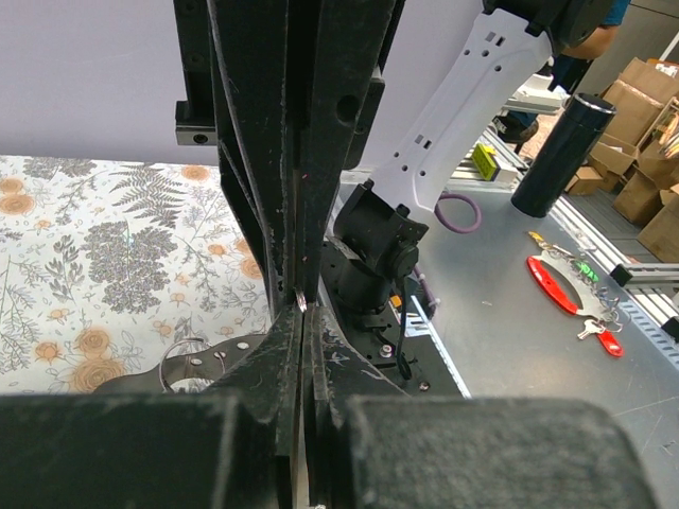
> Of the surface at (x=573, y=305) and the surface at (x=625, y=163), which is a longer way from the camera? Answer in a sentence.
Seen from the camera, of the surface at (x=573, y=305) and the surface at (x=625, y=163) the further one is the surface at (x=625, y=163).
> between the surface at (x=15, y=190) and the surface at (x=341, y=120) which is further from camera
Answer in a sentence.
Comparing how far the surface at (x=15, y=190) and the surface at (x=341, y=120) are from the camera, the farther is the surface at (x=15, y=190).
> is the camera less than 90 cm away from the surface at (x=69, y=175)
Yep
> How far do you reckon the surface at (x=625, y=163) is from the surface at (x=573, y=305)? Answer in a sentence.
Taking depth into account, the surface at (x=625, y=163) and the surface at (x=573, y=305) are 307.3 cm apart.
